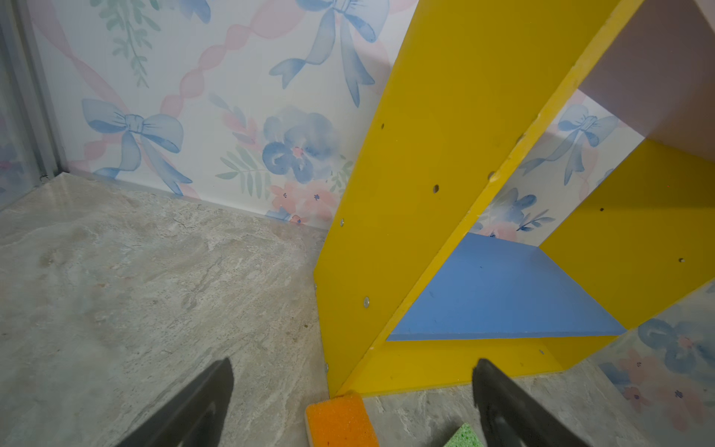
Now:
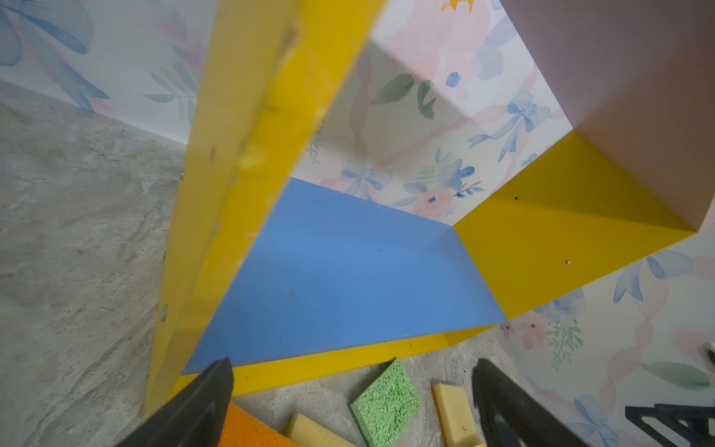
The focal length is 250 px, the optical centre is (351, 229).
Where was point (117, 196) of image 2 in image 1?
[188, 254]
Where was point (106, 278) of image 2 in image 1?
[170, 324]
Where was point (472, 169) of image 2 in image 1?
[532, 197]
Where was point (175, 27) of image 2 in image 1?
[237, 120]
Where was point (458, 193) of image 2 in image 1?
[522, 227]
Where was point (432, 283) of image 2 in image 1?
[495, 323]
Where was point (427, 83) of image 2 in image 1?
hidden
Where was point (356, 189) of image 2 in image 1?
hidden
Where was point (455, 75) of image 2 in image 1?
hidden
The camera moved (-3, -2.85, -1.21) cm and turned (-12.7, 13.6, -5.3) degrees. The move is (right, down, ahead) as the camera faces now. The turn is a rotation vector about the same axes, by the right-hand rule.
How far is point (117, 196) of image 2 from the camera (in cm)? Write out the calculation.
In image 1: (188, 254)
Lens distortion: small
With the camera's turn undone = (188, 254) rotated by (12.7, -13.6, 5.3) degrees = (84, 175)
Parallax in x = 84 - 117 = -33 px
Pixels from centre = 84 - 351 = -267 px
Depth = (focal length * move right - pixels from centre * move ahead) / parallax = (250 * (-3) - (-267) * (-1.21)) / (-33) = (-750 - 323.07) / (-33) = -1073.07 / (-33) = 32.5 cm
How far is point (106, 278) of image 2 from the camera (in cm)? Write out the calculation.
In image 1: (170, 324)
Lens distortion: small
With the camera's turn undone = (170, 324) rotated by (12.7, -13.6, 5.3) degrees = (66, 257)
Parallax in x = 66 - 106 = -40 px
Pixels from centre = 66 - 351 = -285 px
Depth = (focal length * move right - pixels from centre * move ahead) / parallax = (250 * (-3) - (-285) * (-1.21)) / (-40) = (-750 - 344.85) / (-40) = -1094.85 / (-40) = 27.4 cm
